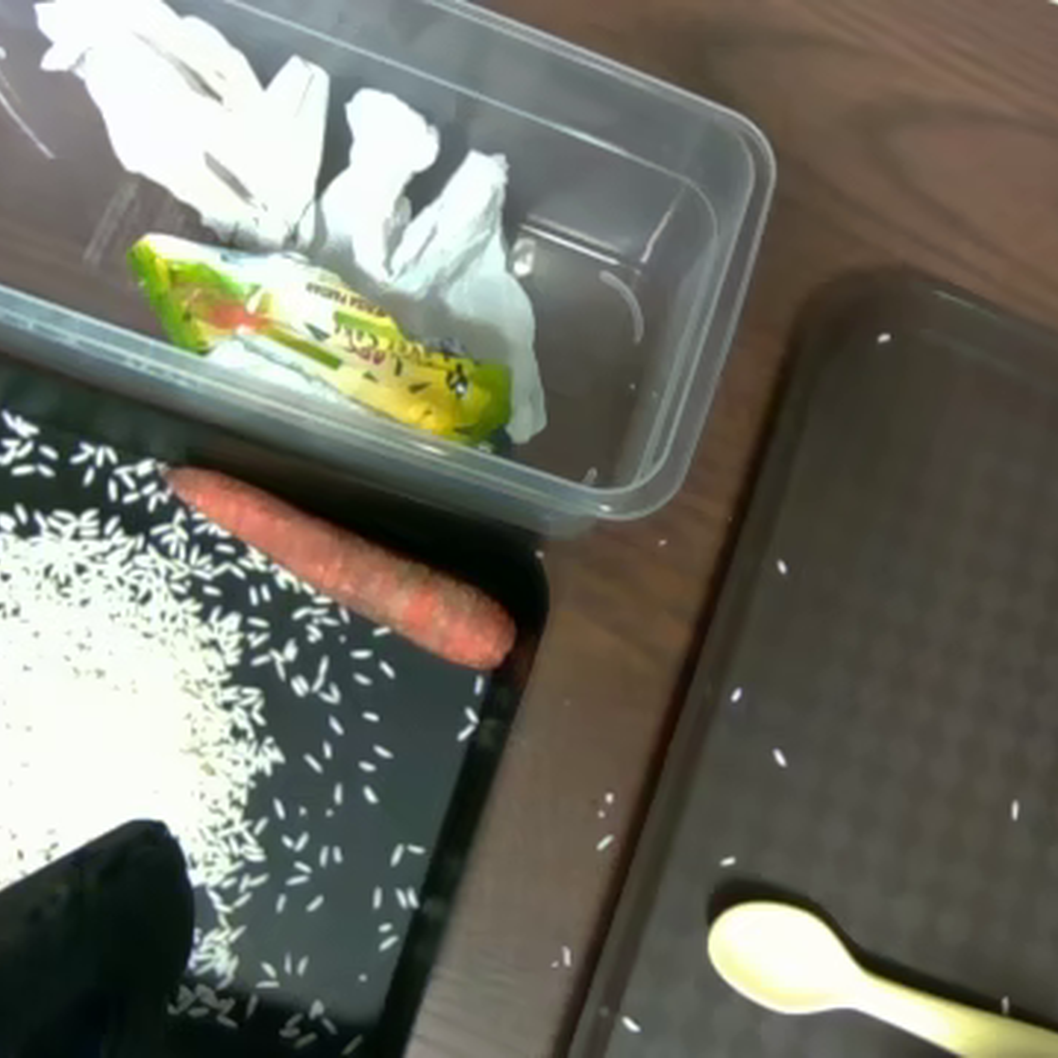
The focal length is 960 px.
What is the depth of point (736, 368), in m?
0.38
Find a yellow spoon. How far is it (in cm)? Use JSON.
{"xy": [786, 965], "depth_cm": 32.7}
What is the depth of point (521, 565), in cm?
31.8
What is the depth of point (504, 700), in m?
0.34
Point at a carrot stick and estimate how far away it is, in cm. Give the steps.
Location: (362, 574)
Endpoints: (169, 477), (510, 648)
Apparent span = √((510 − 169)² + (648 − 477)²) = 381 px
Physical span ≈ 13.1 cm
Distance = focal length × physical span ÷ apparent span = 960 × 13.1 ÷ 381 = 33.0 cm
